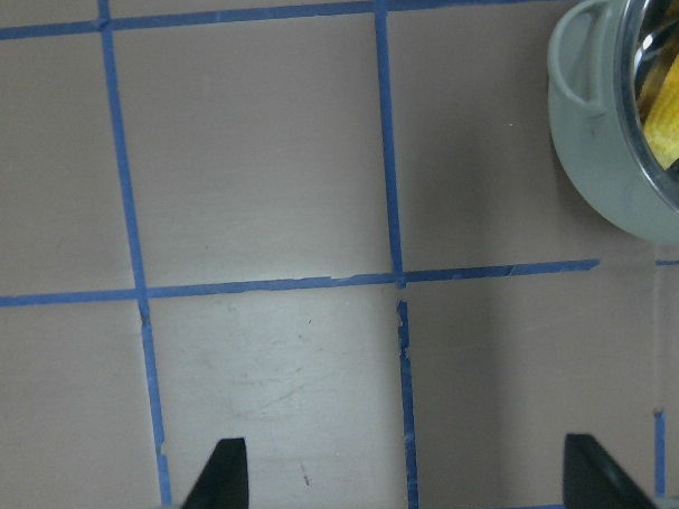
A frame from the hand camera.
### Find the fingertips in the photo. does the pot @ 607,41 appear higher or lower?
higher

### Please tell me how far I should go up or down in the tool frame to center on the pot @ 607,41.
177 mm up

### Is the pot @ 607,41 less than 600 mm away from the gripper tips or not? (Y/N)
Y

